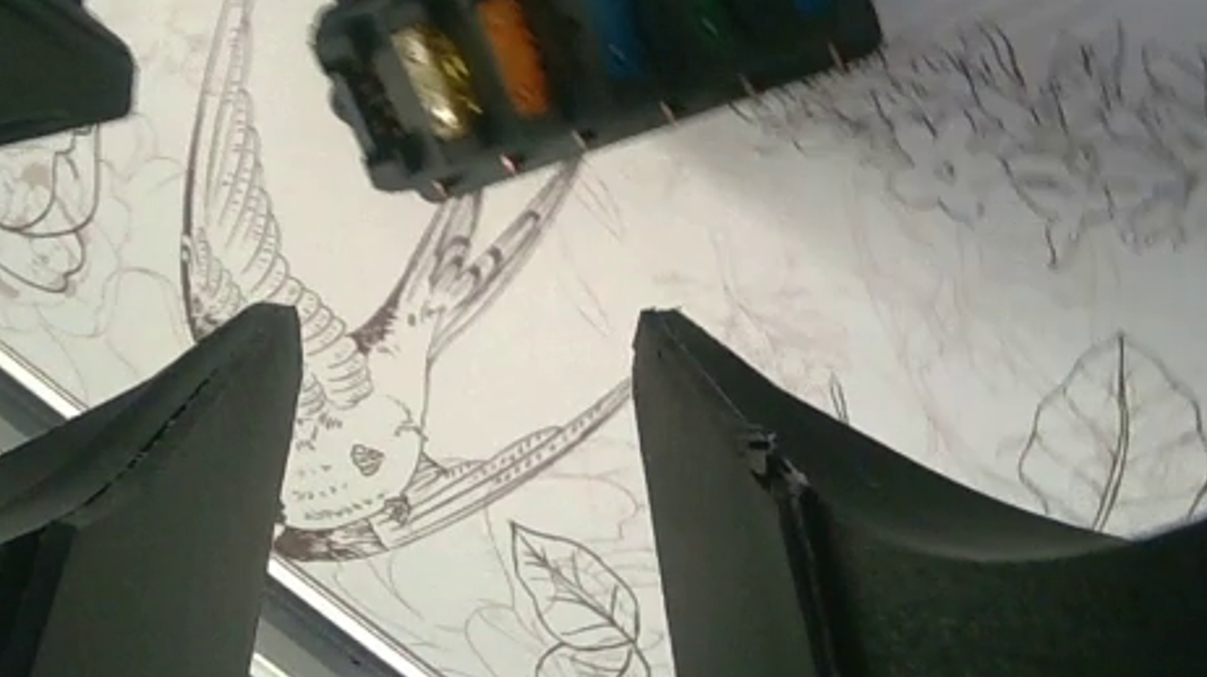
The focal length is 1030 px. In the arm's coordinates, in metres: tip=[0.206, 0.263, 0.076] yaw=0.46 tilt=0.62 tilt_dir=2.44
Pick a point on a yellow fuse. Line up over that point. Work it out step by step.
Yellow fuse: pixel (440, 82)
Going straight down, the gripper lands at: (547, 194)
Gap right in the picture ≈ -0.011 m
Gap up in the picture ≈ 0.029 m
Picture right, in the arm's axes = (cos(yaw), sin(yaw)) = (cos(0.46), sin(0.46)) = (0.896, 0.444)
Picture up, in the arm's axes = (-sin(yaw), cos(yaw)) = (-0.444, 0.896)
Move = gap right × picture right + gap up × picture up = -0.011 × (0.896, 0.444) + 0.029 × (-0.444, 0.896) = (-0.023, 0.021) m
Target = tip + move = (0.206, 0.263) + (-0.023, 0.021) = (0.183, 0.284) m
Distance to move = √((-0.023)² + 0.021²) = 0.031 m
Lined up already (within 0.02 m)? 0.031 ≥ 0.02, so no
